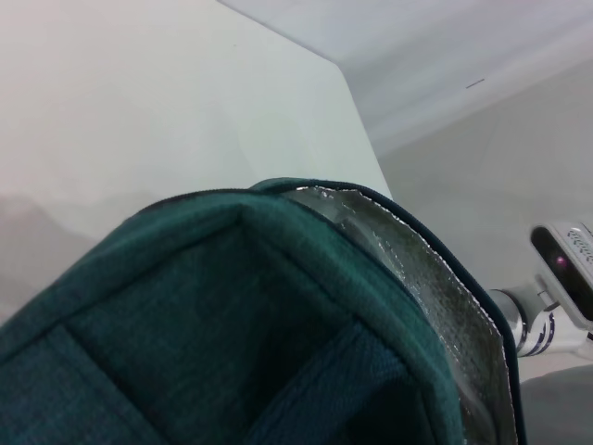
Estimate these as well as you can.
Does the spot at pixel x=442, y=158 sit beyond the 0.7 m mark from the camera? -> yes
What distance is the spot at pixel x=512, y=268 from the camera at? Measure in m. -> roughly 1.54 m
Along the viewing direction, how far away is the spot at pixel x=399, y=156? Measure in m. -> roughly 1.53 m
